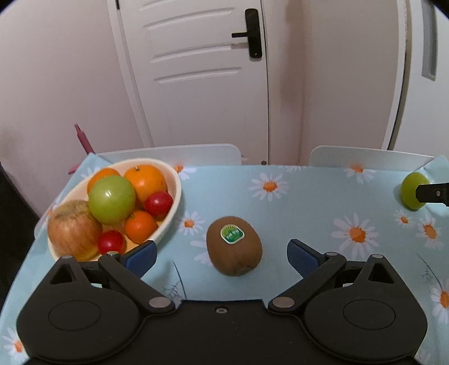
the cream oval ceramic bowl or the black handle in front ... the cream oval ceramic bowl
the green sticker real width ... 1.8 cm
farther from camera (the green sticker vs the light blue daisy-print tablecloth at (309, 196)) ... the light blue daisy-print tablecloth
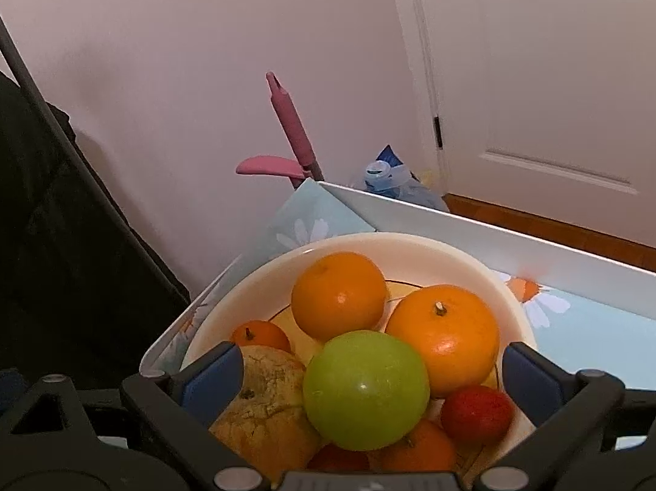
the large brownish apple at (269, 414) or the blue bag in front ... the large brownish apple
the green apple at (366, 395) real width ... 5.6 cm
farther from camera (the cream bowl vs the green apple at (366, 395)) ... the cream bowl
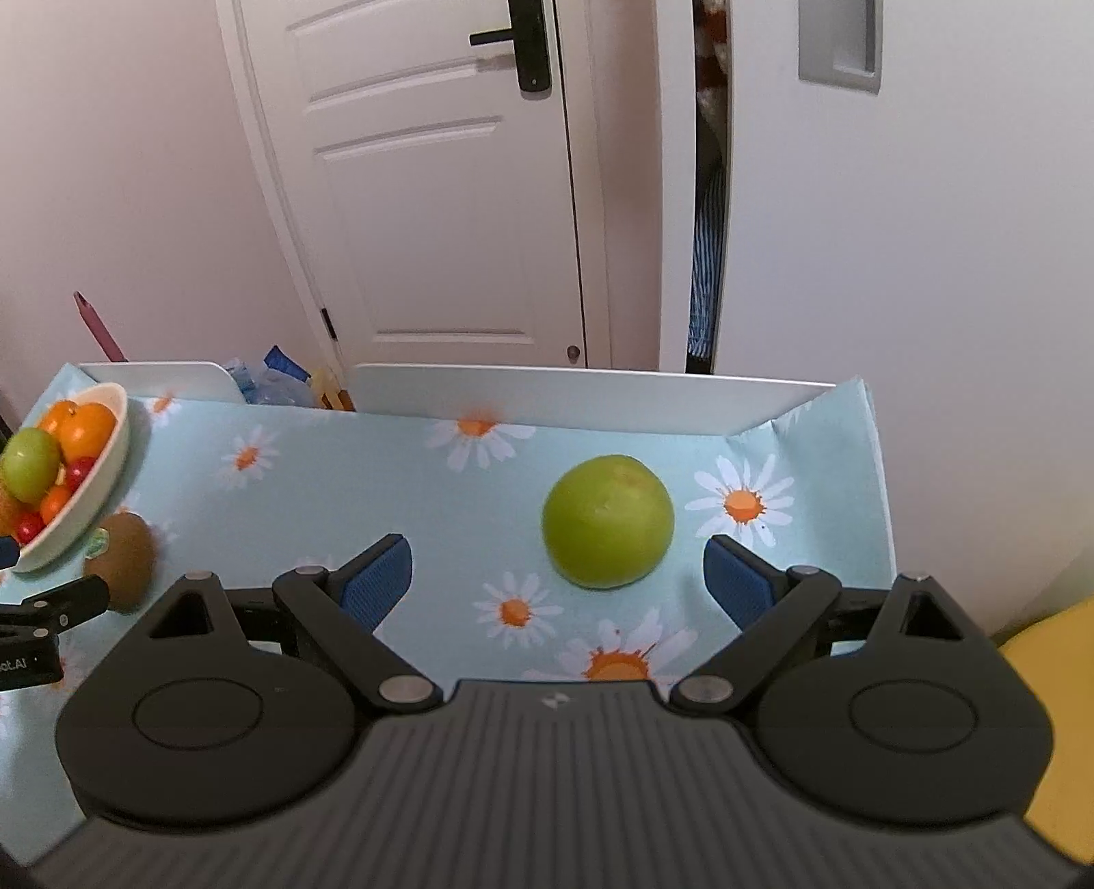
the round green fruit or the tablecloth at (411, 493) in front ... the round green fruit
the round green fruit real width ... 5.5 cm
